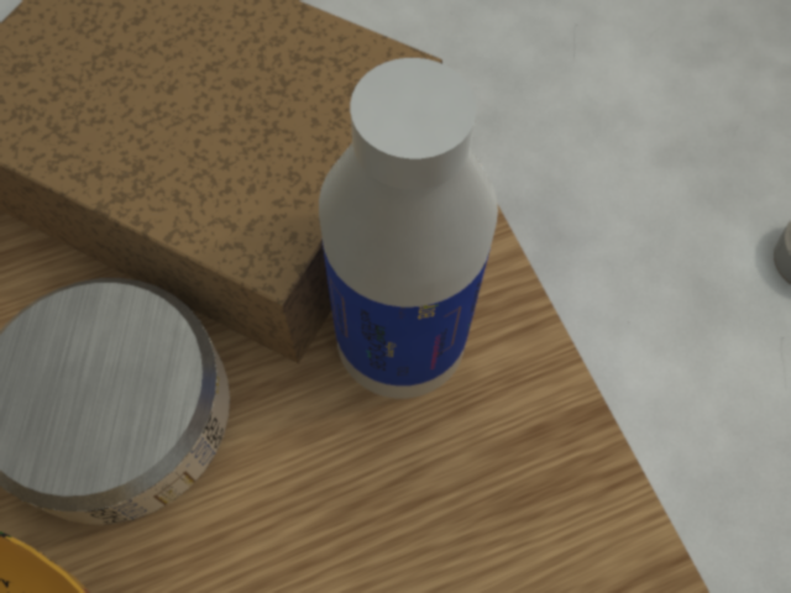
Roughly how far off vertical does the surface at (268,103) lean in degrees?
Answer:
around 90 deg
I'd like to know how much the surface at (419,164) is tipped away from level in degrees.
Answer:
around 89 deg
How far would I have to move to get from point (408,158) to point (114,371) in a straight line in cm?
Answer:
around 14.7 cm
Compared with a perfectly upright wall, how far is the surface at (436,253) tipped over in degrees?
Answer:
around 24 deg
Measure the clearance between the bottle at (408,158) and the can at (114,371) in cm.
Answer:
around 4.4 cm
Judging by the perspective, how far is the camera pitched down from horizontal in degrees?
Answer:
around 65 deg
